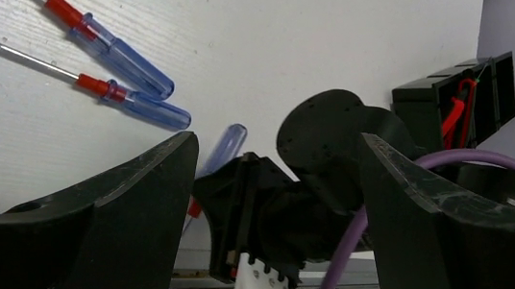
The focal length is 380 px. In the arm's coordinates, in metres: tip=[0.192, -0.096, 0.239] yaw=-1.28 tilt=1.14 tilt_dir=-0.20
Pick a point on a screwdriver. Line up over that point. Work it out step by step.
Screwdriver: at (108, 48)
Spot straight below the gripper: (89, 127)
Offset right in the picture: about 0.008 m
Offset up in the picture: about 0.064 m
Picture right, in the arm's axes = (cos(yaw), sin(yaw)) = (cos(-1.28), sin(-1.28)) = (0.287, -0.958)
Picture up, in the arm's axes = (-sin(yaw), cos(yaw)) = (0.958, 0.287)
Move = offset right * picture right + offset up * picture up = 0.008 * (0.287, -0.958) + 0.064 * (0.958, 0.287) = (0.064, 0.011) m
Target = tip + move = (0.192, -0.096) + (0.064, 0.011) = (0.256, -0.085) m
Distance to move = sqrt(0.064^2 + 0.011^2) = 0.065 m
Lined up already (within 0.02 m)? 0.065 >= 0.02, so no
